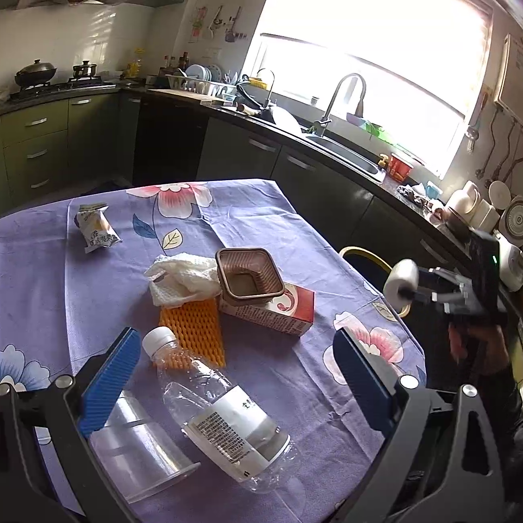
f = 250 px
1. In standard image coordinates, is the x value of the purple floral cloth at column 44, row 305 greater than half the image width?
no
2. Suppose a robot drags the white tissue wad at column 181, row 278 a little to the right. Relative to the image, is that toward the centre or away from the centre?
toward the centre
